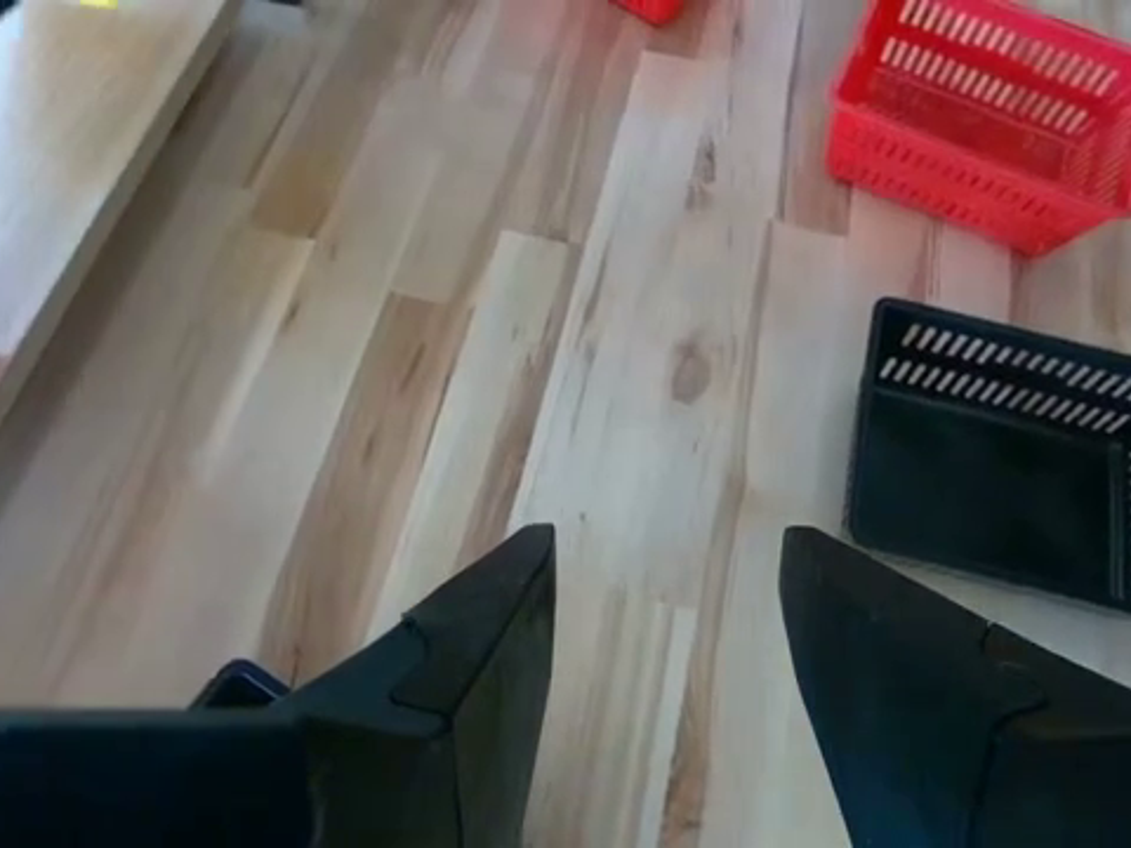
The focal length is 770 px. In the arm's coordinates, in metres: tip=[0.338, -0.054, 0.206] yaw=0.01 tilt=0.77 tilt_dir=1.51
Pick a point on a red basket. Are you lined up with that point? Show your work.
Red basket: at (997, 102)
Going straight down, the gripper lands at: (606, 698)
Offset right in the picture ≈ 0.225 m
Offset up in the picture ≈ 0.326 m
Picture right, in the arm's axes = (cos(yaw), sin(yaw)) = (cos(0.01), sin(0.01)) = (1.000, 0.010)
Picture up, in the arm's axes = (-sin(yaw), cos(yaw)) = (-0.010, 1.000)
Move = offset right · picture right + offset up · picture up = 0.225 · (1.000, 0.010) + 0.326 · (-0.010, 1.000) = (0.222, 0.328) m
New position = tip + move = (0.338, -0.054) + (0.222, 0.328) = (0.560, 0.274) m
Distance to move = √(0.222² + 0.328²) = 0.396 m
Lined up (within 0.02 m)? 0.396 ≥ 0.02, so no
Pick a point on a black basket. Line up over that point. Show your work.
Black basket: at (1044, 472)
Going straight down, the gripper lands at: (606, 698)
Offset right in the picture ≈ 0.211 m
Offset up in the picture ≈ 0.104 m
Picture right, in the arm's axes = (cos(yaw), sin(yaw)) = (cos(0.01), sin(0.01)) = (1.000, 0.010)
Picture up, in the arm's axes = (-sin(yaw), cos(yaw)) = (-0.010, 1.000)
Move = offset right · picture right + offset up · picture up = 0.211 · (1.000, 0.010) + 0.104 · (-0.010, 1.000) = (0.210, 0.106) m
New position = tip + move = (0.338, -0.054) + (0.210, 0.106) = (0.548, 0.052) m
Distance to move = √(0.210² + 0.106²) = 0.235 m
Lined up before the move (within 0.02 m)? 0.235 ≥ 0.02, so no
